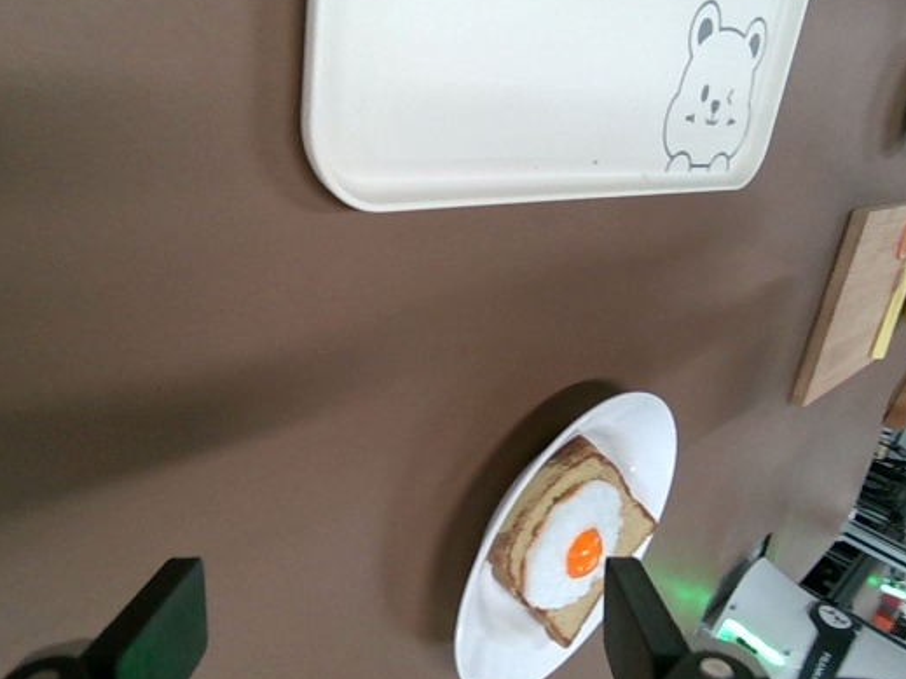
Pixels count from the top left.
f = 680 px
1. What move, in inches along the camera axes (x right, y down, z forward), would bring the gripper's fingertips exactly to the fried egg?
(3.6, 3.1, 10.6)
